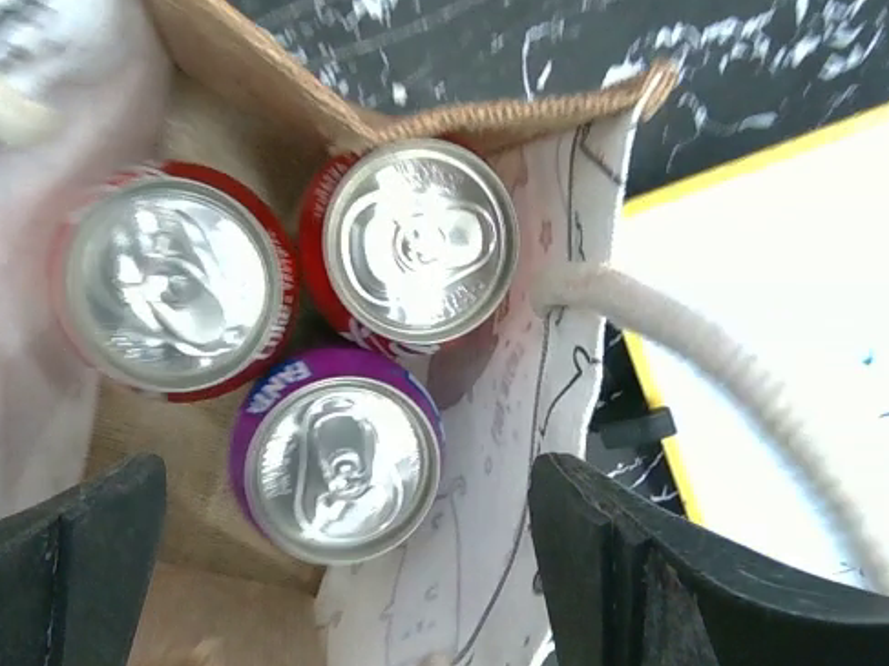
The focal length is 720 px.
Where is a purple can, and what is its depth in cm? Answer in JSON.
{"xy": [336, 457], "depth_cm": 19.8}
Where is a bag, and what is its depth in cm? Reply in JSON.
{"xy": [261, 50], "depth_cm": 14.0}
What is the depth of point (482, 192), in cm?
19.3
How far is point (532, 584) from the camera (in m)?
0.165
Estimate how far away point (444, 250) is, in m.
0.194
